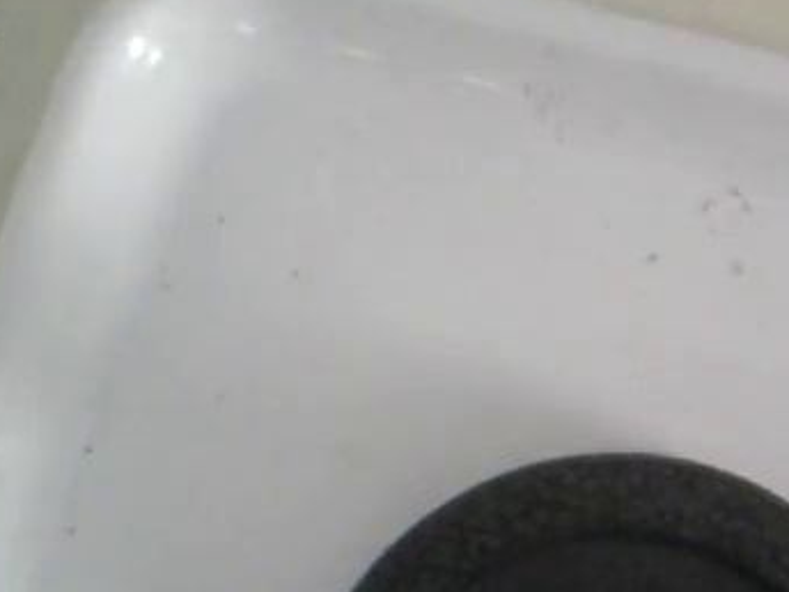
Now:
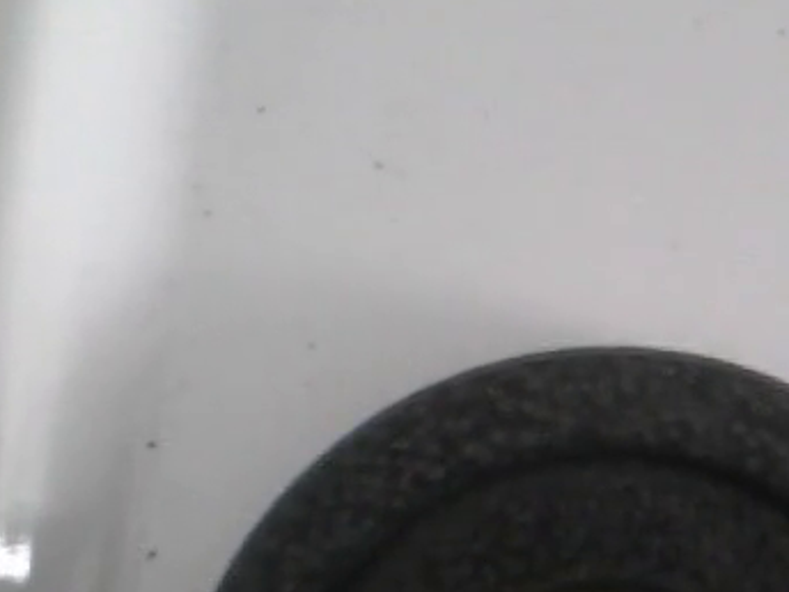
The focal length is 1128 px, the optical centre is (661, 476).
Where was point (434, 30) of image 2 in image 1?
[358, 185]
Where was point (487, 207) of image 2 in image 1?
[370, 316]
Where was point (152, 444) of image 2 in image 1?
[90, 446]
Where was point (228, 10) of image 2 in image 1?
[215, 147]
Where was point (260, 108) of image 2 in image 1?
[222, 220]
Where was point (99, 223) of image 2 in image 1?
[89, 282]
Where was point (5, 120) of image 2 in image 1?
[39, 198]
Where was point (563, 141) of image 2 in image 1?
[435, 278]
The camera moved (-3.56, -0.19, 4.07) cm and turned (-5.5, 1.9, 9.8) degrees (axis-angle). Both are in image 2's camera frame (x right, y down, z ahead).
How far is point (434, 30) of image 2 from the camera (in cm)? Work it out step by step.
Same point in image 1: (358, 185)
Lens distortion: small
With the camera's turn undone = (358, 185) rotated by (5.5, -1.9, -9.8) degrees = (252, 125)
Shift in x = 252 − 434 = -182 px
Pixels from centre = 252 − 661 = -409 px
Depth = (focal length × move right − pixels from centre × move ahead) / shift = (1128 × (-3.56) − (-409) × 4.07) / (-182) = (-4015.68 − (-1664.63)) / (-182) = -2351.05 / (-182) = 12.9 cm
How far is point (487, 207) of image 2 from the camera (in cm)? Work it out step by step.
Same point in image 1: (370, 316)
Lens distortion: small
With the camera's turn undone = (370, 316) rotated by (5.5, -1.9, -9.8) degrees = (292, 259)
Shift in x = 292 − 487 = -195 px
Pixels from centre = 292 − 661 = -369 px
Depth = (focal length × move right − pixels from centre × move ahead) / shift = (1128 × (-3.56) − (-369) × 4.07) / (-195) = (-4015.68 − (-1501.83)) / (-195) = -2513.85 / (-195) = 12.9 cm
